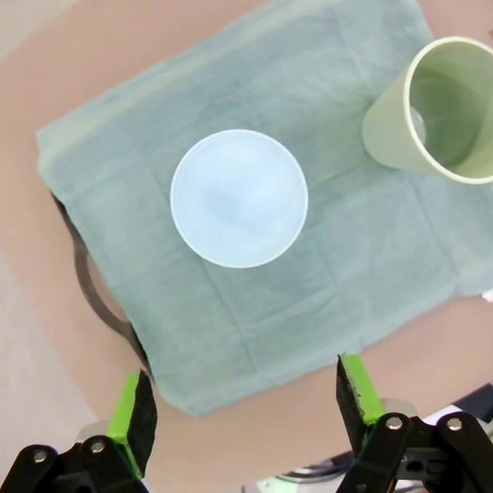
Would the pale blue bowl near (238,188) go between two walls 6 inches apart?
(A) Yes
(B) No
A
